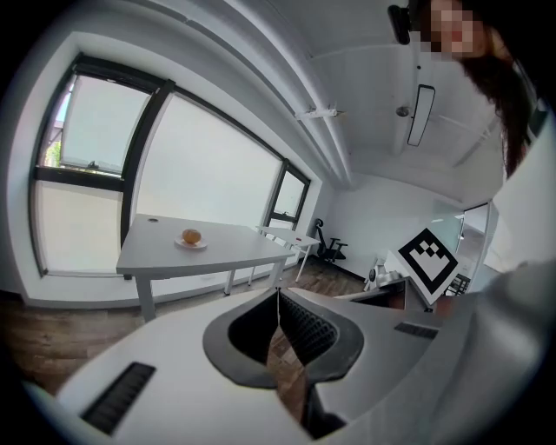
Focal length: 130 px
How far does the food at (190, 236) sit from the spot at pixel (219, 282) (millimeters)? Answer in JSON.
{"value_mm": 1034}
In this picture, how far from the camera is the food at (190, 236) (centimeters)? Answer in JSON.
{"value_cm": 49.7}
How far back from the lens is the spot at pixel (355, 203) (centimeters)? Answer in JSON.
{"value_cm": 278.2}
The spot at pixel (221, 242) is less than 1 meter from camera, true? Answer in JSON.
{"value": true}
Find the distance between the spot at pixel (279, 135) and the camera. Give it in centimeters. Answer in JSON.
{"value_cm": 124.3}
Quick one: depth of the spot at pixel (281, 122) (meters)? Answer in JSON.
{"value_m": 1.203}
